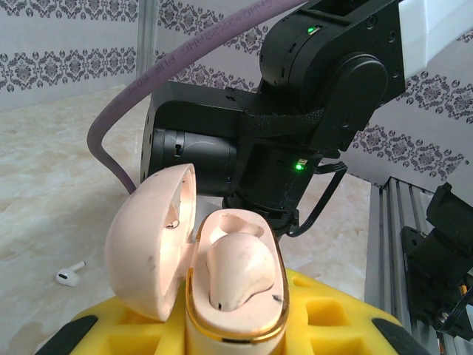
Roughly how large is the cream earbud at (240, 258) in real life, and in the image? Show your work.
Real size ≈ 1.5 cm
Opposite edges: (238, 232), (244, 303)
Size in the image = sqrt((244 - 238)^2 + (303 - 232)^2) = 71 px
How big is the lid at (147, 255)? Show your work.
Real size ≈ 3.3 cm
Opposite edges: (141, 314), (156, 173)
Size in the image = sqrt((156 - 141)^2 + (314 - 173)^2) = 142 px
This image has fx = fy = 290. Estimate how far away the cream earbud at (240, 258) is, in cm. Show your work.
Distance from the camera = focal length * real size / size in the image = 290 * 1.5 / 71 = 6.1 cm
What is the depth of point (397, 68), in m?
0.167
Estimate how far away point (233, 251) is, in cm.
6.0
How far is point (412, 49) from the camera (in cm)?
16.4
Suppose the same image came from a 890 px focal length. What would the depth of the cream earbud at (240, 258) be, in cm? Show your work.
Distance from the camera = focal length * real size / size in the image = 890 * 1.5 / 71 = 18.8 cm
